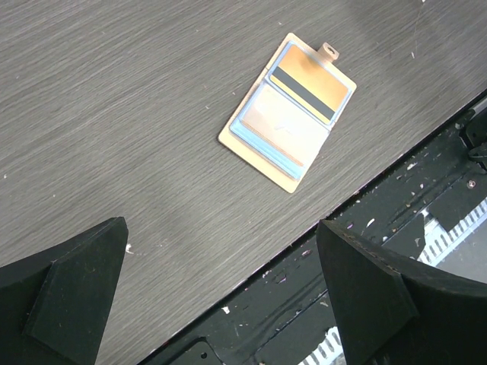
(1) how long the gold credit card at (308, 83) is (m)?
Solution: I make the gold credit card at (308, 83) about 0.089 m.
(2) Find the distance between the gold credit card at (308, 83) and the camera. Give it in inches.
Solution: Roughly 14.6 in.
